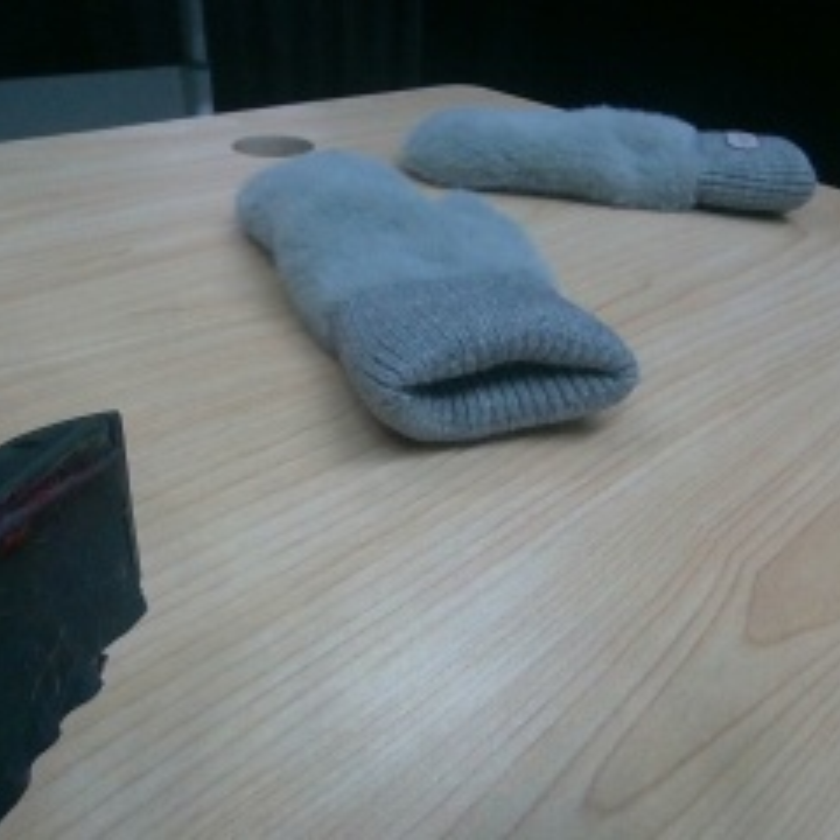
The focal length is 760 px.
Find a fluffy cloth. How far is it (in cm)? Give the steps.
Position in the image: (628, 159)
Opposite edges: (409, 133), (812, 180)
Span in the image = sqrt((812 - 409)**2 + (180 - 133)**2) = 406 px
Physical span ~ 21.6 cm
Depth = focal length * physical span / span in the image = 760 * 21.6 / 406 = 40.4 cm
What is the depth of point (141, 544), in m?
0.182
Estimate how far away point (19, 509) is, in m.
0.067
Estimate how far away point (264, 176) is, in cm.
33.1
